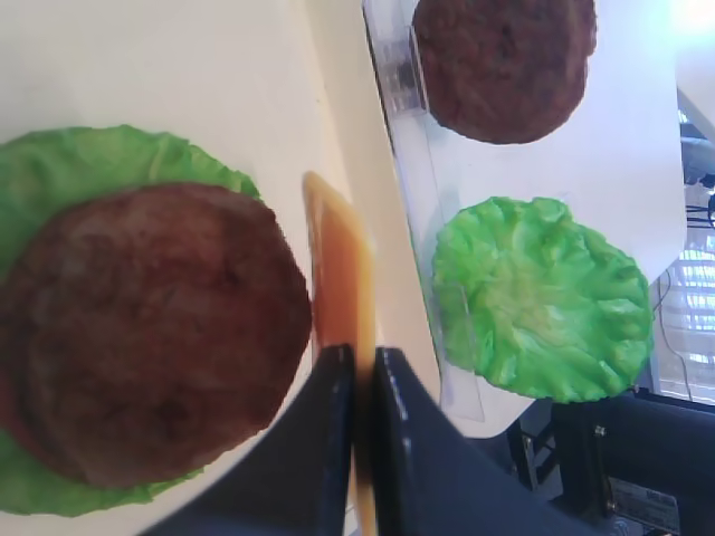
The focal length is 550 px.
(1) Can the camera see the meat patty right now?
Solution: yes
